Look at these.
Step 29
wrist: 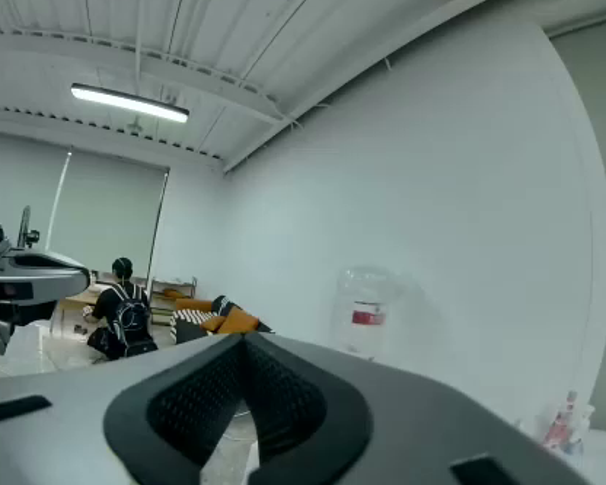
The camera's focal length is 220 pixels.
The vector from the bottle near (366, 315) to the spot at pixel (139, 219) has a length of 3.4 m.
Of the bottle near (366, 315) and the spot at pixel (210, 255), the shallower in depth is the bottle near (366, 315).
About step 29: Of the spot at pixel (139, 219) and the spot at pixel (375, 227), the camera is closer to the spot at pixel (375, 227).
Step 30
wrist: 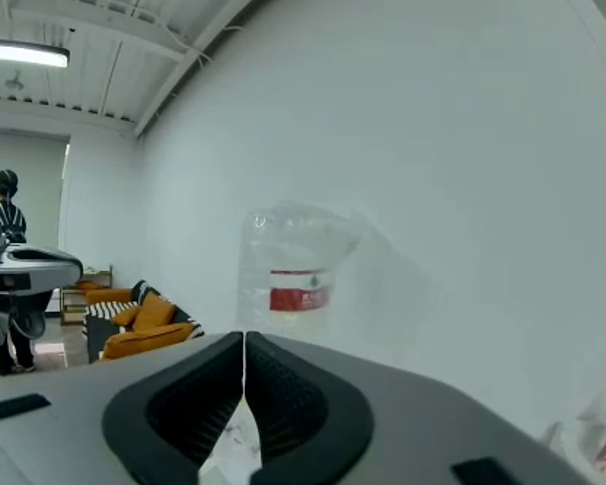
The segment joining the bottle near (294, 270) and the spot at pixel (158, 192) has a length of 2.0 m.
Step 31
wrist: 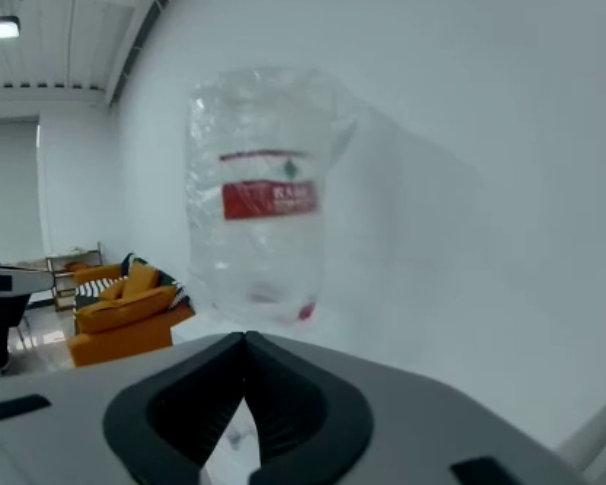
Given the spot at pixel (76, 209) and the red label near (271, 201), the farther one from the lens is the spot at pixel (76, 209).
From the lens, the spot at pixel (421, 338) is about 0.4 m away.
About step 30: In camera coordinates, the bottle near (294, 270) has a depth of 0.5 m.
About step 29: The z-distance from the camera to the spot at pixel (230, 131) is 2.5 m.
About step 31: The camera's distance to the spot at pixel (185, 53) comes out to 0.8 m.
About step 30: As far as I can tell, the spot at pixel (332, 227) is 0.5 m from the camera.
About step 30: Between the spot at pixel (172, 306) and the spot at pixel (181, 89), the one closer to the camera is the spot at pixel (172, 306).
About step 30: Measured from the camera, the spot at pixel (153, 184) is 1.9 m away.
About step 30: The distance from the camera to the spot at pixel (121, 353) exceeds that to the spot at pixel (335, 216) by 0.2 m.
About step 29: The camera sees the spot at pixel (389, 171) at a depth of 1.2 m.
